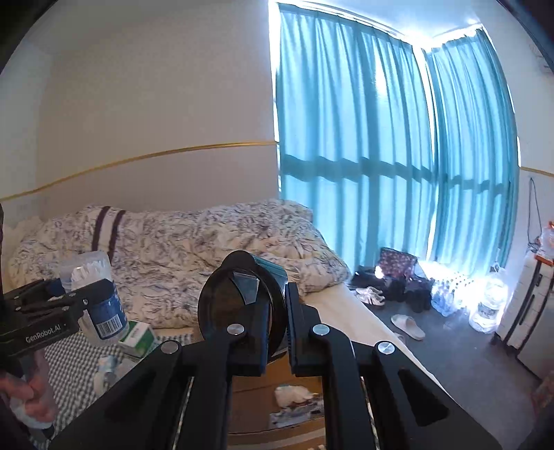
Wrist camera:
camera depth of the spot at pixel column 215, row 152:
1164 millimetres.
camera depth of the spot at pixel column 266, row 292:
108 millimetres.
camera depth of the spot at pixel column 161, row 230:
844 millimetres.
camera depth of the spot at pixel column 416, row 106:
1367 millimetres.
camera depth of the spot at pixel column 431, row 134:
1463 millimetres.
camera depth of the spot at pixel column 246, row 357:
66 millimetres.
